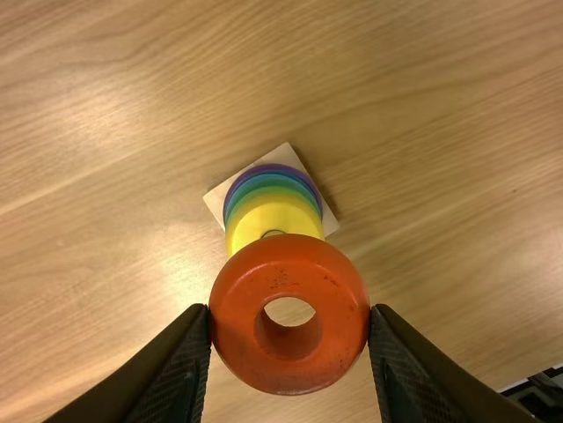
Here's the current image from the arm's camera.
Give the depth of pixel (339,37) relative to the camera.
In camera coordinates, pixel (339,37) has a depth of 29.0 cm.
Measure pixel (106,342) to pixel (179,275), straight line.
Taking depth into account, pixel (106,342) and pixel (179,275) are 9.3 cm apart.
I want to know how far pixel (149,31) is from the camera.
Along the camera's viewing axis, pixel (149,31) is 28.1 cm out.
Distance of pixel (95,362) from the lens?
Seen from the camera, pixel (95,362) lies at a depth of 31.1 cm.
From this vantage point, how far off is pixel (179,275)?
In this image, the depth of pixel (179,275) is roughly 30.6 cm.
